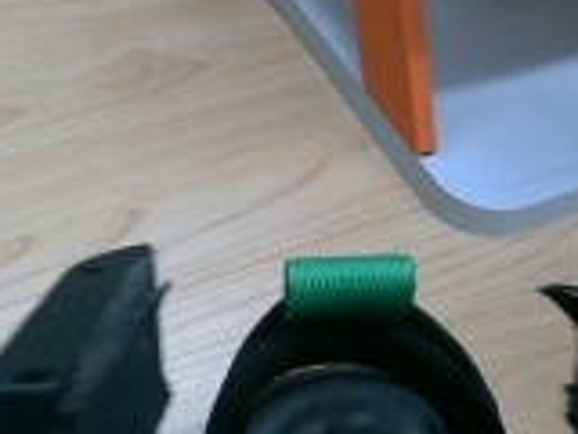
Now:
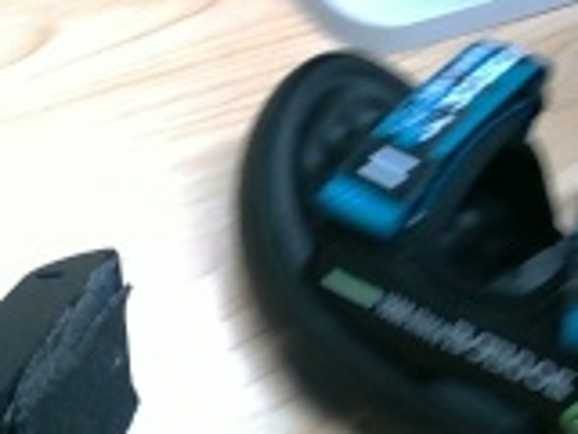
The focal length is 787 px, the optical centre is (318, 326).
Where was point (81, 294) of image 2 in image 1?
on the gripper
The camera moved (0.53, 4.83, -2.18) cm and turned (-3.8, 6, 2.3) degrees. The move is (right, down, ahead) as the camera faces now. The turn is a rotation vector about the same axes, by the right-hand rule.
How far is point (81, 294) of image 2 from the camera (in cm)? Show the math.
Same point in image 1: it moves with the camera, so can't triangulate
Depth ≈ 9.4 cm
